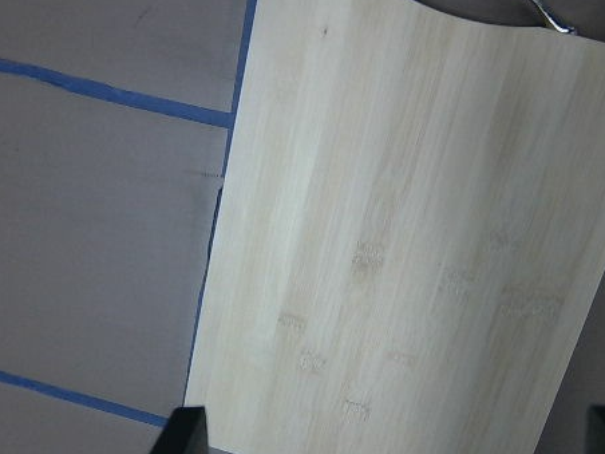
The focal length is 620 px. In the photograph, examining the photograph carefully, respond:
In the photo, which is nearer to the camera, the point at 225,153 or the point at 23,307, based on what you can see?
the point at 225,153

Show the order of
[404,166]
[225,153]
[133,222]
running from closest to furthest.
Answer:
[404,166] → [225,153] → [133,222]

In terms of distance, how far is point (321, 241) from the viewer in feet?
1.303

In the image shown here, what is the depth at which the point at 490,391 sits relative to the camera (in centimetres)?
40.7

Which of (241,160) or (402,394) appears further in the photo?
(402,394)

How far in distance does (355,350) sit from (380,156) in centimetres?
13.2

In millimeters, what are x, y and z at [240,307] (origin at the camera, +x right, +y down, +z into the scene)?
(-41, 54, 422)

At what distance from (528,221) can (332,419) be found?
19.0cm

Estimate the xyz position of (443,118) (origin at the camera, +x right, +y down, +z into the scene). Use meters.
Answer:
(0.083, -0.064, 0.360)

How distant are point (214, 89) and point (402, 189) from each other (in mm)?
134

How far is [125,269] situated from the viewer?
17.53 inches

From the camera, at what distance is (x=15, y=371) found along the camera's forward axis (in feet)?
1.609

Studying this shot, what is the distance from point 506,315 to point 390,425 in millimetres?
112

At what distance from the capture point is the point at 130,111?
409mm

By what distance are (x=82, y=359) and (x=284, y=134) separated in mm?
236

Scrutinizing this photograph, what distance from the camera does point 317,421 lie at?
1.432 ft

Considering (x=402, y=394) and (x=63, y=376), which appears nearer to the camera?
(x=402, y=394)

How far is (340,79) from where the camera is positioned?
365 millimetres

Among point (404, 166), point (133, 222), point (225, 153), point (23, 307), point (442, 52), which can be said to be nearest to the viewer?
point (442, 52)

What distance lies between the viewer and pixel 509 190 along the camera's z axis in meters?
0.365

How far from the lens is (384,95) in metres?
0.363

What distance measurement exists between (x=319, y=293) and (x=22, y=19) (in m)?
0.259

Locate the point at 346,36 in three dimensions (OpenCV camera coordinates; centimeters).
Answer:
(2.5, -11.1, 35.7)
